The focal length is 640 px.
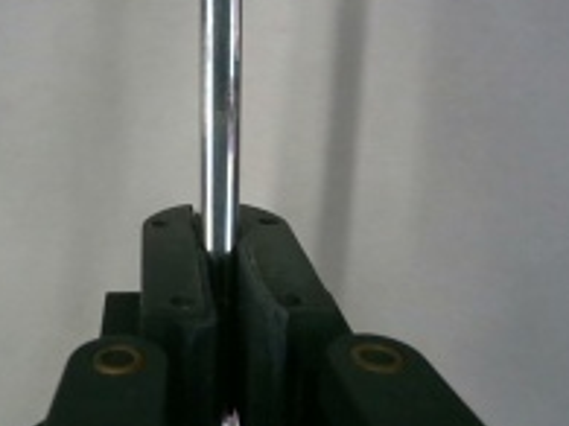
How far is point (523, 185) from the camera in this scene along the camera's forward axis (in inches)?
6.11

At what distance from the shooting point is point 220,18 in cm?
8.7

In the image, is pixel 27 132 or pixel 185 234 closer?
pixel 185 234

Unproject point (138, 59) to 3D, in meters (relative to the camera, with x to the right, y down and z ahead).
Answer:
(-0.039, -0.040, 0.163)

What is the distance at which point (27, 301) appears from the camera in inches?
5.76

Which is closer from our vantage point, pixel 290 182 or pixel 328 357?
pixel 328 357

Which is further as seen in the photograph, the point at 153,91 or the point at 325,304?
the point at 153,91

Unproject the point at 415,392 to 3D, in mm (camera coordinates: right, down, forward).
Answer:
(13, 18, 68)

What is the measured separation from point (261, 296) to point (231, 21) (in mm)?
38

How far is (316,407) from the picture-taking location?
76 mm

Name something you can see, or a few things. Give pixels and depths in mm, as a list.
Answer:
- thin shiny metal rod (217,51): 88 mm

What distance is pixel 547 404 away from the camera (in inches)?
5.63

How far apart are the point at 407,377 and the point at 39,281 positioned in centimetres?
10.6

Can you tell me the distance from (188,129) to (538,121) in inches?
3.19

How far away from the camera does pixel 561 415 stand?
143 millimetres

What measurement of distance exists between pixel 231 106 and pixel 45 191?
3.28 inches

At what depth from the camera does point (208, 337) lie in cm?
7.6

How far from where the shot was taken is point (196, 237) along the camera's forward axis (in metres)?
0.095
